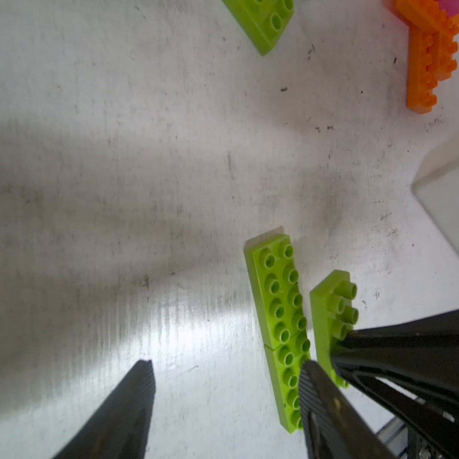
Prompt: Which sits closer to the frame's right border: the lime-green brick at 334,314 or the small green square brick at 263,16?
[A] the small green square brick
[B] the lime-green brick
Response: B

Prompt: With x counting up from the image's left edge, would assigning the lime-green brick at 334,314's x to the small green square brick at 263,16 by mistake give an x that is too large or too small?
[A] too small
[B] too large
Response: B

